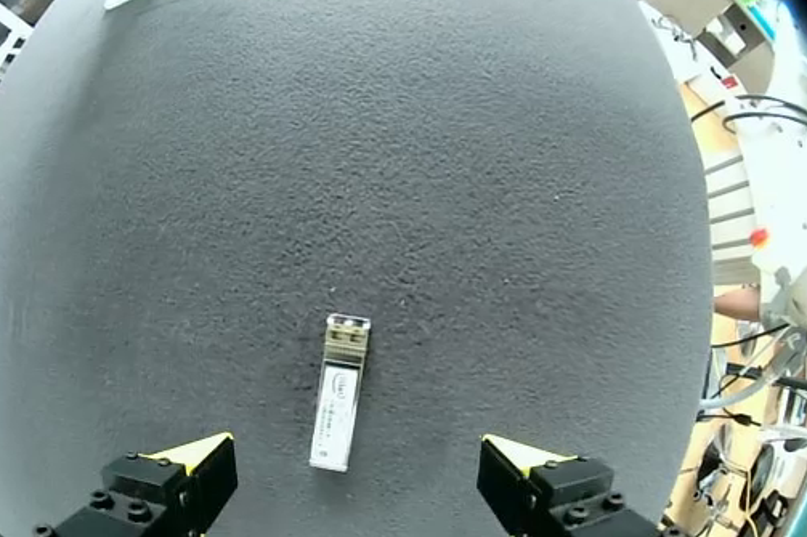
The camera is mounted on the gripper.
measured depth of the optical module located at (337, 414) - 4.4 inches.
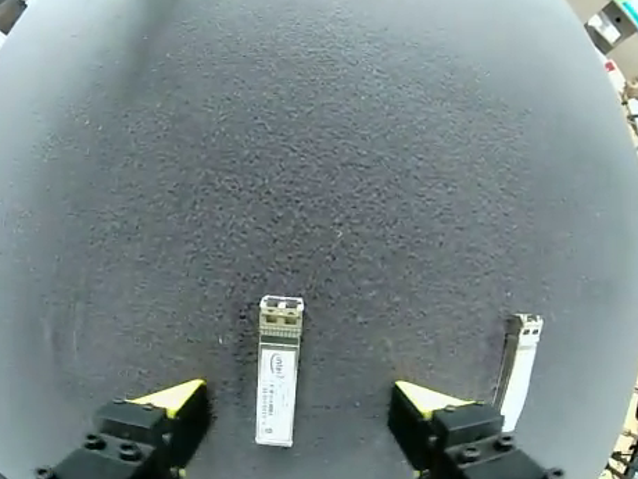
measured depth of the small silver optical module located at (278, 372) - 3.7 inches.
